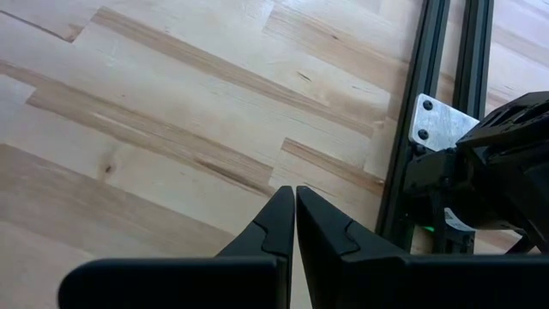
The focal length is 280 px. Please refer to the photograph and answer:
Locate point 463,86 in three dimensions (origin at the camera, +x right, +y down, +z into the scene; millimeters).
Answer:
(193, -66, 280)

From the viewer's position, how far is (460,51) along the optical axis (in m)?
0.31

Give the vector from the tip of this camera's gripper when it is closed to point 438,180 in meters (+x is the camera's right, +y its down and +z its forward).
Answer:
(0.095, 0.000, 0.067)

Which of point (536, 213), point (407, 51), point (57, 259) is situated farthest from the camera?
point (407, 51)

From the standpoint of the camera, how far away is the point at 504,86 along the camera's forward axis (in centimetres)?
30.8

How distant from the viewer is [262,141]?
0.23m

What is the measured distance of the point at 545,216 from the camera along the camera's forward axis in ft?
0.39

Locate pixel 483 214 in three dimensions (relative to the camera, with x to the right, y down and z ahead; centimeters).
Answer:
(12.7, 3.8, 16.7)

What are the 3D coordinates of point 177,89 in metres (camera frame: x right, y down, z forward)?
(-0.077, -0.050, 0.225)

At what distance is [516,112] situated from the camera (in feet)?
0.42

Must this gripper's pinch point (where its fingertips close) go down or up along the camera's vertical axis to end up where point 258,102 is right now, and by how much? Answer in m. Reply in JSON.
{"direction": "up", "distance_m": 0.060}

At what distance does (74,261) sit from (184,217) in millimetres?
71

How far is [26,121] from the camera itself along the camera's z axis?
0.19m

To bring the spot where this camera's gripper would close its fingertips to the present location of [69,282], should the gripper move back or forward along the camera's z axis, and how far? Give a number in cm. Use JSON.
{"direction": "back", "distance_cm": 7.6}

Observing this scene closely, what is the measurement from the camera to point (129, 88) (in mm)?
216

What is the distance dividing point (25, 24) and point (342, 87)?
0.26 metres

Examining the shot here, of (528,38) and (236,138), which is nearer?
(236,138)

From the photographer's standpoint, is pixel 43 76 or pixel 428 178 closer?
pixel 428 178

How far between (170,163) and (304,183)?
0.10 m

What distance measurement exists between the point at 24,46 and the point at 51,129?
0.07 meters

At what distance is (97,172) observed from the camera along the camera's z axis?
7.65 inches

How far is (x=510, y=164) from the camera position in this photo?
0.380ft

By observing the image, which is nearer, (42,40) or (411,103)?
(42,40)

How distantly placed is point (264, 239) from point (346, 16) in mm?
286

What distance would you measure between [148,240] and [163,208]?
23 mm

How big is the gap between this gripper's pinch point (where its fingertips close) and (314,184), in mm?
121

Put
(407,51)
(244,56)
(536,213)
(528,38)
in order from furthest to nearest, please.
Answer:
(528,38) → (407,51) → (244,56) → (536,213)
